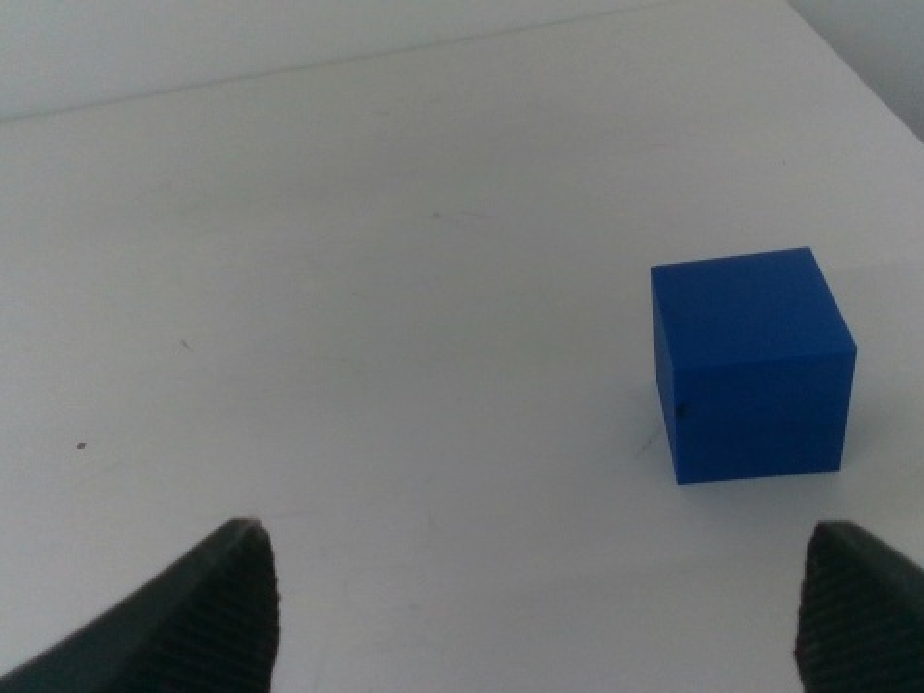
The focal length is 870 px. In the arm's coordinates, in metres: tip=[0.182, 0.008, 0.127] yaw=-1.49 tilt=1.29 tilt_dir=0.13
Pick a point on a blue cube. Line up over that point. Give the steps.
Blue cube: at (749, 362)
Going straight down, the gripper lands: below the image
Gap right in the image ≈ 0.055 m
Gap up in the image ≈ 0.117 m
Image right, in the arm's axes = (cos(yaw), sin(yaw)) = (cos(-1.49), sin(-1.49)) = (0.081, -0.997)
Image up, in the arm's axes = (-sin(yaw), cos(yaw)) = (0.997, 0.081)
Move = gap right × image right + gap up × image up = 0.055 × (0.081, -0.997) + 0.117 × (0.997, 0.081) = (0.121, -0.045) m
New position = tip + move = (0.182, 0.008) + (0.121, -0.045) = (0.303, -0.037) m
Distance to move = √(0.121² + (-0.045)²) = 0.129 m
Lined up already (within 0.02 m)? 0.129 ≥ 0.02, so no
